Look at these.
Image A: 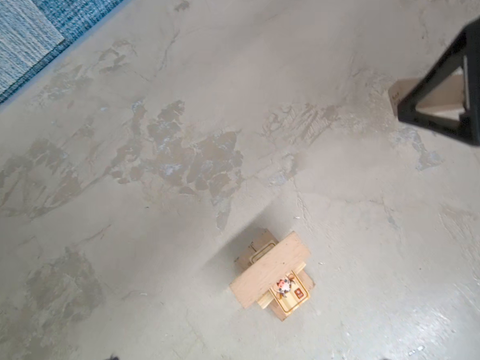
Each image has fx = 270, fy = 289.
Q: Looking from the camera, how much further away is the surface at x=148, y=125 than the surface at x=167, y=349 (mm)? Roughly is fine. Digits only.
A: 82
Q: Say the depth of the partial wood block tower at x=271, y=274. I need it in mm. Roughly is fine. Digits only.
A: 236
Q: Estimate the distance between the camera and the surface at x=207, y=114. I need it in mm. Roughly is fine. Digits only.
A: 359
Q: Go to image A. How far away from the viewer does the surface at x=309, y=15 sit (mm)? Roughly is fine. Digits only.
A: 386
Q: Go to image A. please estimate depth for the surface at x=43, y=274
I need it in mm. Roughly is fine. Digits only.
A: 322
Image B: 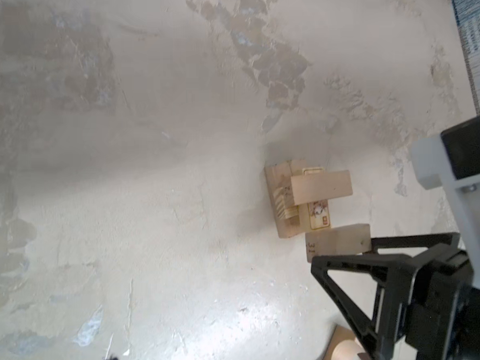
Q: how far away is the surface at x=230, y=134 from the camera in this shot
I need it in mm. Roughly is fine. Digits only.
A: 285
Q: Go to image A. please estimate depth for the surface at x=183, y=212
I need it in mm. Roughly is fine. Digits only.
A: 324
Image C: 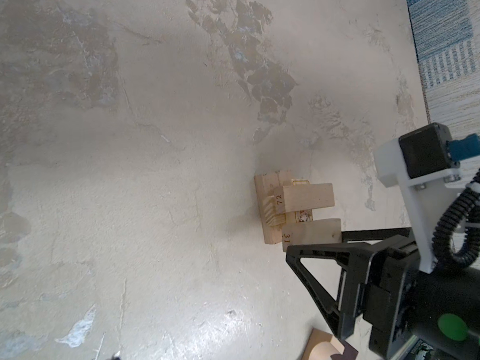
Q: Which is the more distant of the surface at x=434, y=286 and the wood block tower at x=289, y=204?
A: wood block tower at x=289, y=204
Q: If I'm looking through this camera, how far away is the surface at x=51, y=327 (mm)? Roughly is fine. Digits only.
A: 192
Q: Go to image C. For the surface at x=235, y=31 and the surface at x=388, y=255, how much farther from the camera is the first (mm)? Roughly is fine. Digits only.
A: 146
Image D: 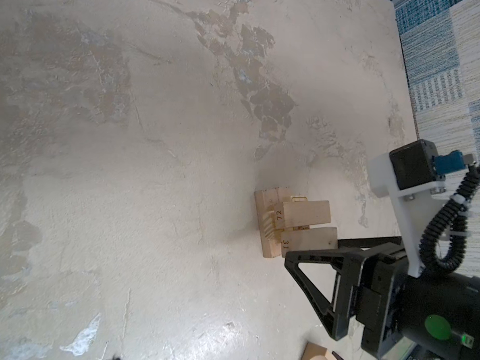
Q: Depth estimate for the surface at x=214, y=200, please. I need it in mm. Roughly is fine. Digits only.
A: 290
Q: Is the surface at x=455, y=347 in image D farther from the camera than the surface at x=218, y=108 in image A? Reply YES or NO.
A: NO.
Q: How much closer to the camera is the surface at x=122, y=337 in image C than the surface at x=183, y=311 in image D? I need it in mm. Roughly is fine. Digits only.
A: 36
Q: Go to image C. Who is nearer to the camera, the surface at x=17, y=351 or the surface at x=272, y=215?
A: surface at x=17, y=351
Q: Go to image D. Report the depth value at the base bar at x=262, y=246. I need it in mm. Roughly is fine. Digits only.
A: 319
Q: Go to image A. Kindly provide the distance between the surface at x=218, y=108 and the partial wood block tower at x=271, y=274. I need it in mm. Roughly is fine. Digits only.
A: 212
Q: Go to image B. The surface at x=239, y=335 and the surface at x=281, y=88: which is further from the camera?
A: surface at x=281, y=88
